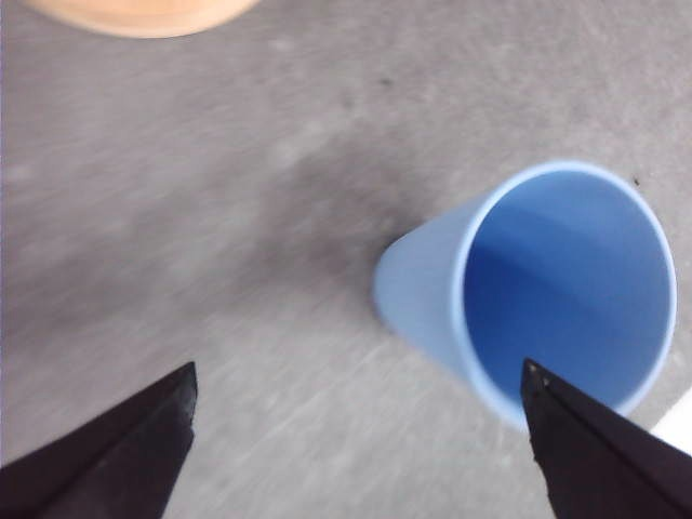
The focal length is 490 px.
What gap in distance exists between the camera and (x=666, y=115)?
0.32 metres

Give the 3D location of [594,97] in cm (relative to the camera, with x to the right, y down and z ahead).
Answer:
(14.2, -9.7, 29.9)

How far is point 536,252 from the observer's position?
8.04 inches

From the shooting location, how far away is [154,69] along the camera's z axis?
0.22 metres

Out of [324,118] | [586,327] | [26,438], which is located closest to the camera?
[586,327]

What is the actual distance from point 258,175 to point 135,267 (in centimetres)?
6.9

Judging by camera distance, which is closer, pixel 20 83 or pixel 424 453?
pixel 20 83

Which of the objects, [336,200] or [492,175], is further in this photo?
[492,175]

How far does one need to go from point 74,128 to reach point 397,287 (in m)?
0.15

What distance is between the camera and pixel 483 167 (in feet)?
0.90

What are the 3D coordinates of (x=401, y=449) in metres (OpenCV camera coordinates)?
(0.021, 0.097, 0.252)

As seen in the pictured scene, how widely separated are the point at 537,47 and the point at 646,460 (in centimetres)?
26.4

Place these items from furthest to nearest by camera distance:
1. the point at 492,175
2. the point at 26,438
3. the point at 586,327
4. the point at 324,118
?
the point at 492,175, the point at 324,118, the point at 26,438, the point at 586,327

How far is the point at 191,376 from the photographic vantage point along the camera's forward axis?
0.390ft

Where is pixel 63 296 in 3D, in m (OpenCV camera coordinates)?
(-0.125, 0.016, 0.208)

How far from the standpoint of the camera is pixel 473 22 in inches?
10.78

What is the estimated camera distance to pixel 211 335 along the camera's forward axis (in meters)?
0.23

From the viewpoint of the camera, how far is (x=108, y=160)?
215 mm

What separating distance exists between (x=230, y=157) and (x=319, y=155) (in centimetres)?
4.3

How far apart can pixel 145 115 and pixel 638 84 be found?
0.950 ft

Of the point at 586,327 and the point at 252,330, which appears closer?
the point at 586,327

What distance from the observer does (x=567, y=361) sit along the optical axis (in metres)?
0.18

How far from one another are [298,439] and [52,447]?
0.16m
